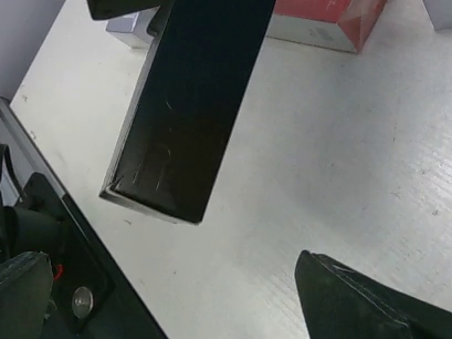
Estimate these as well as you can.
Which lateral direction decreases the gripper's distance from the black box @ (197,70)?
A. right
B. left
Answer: A.
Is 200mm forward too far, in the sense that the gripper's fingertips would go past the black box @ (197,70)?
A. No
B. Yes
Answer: B.
